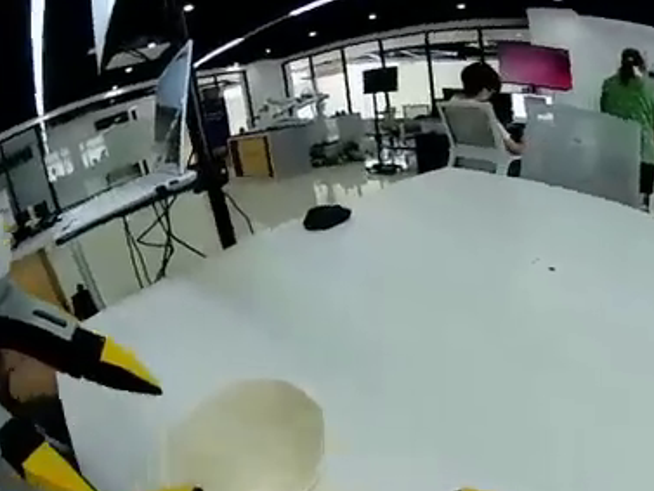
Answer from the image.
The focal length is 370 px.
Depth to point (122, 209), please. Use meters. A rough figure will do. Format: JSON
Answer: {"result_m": 0.55}
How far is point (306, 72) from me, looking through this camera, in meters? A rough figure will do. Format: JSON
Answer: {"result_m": 5.63}
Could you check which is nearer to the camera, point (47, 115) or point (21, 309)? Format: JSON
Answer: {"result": "point (21, 309)"}
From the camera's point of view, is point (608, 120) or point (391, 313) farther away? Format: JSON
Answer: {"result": "point (608, 120)"}
